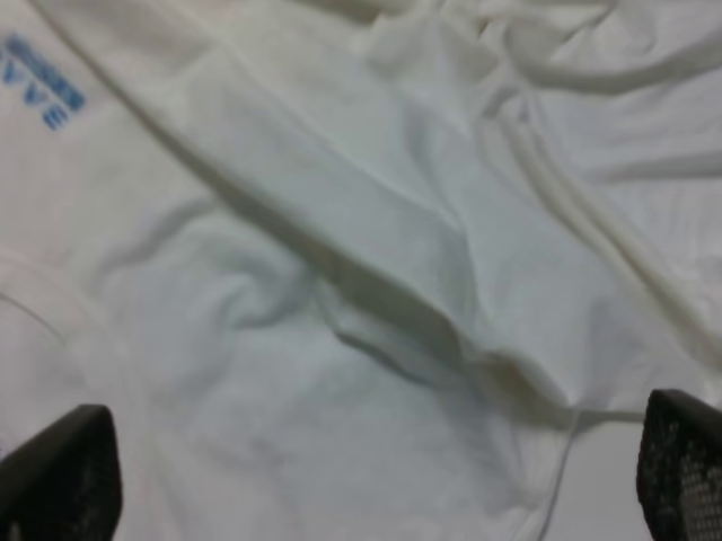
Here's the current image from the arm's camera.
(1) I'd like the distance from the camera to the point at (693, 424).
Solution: 0.103 m, roughly.
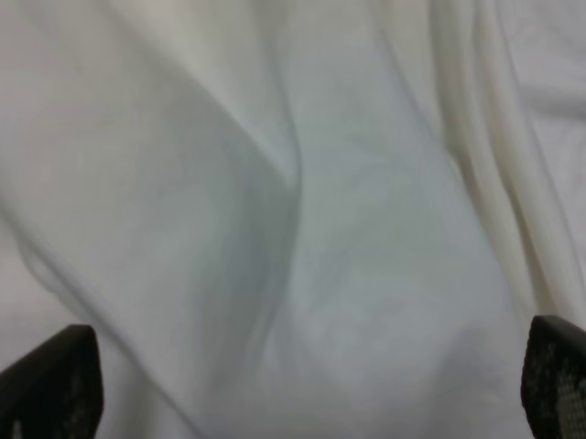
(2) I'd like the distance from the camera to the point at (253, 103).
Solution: 0.163 m, roughly.
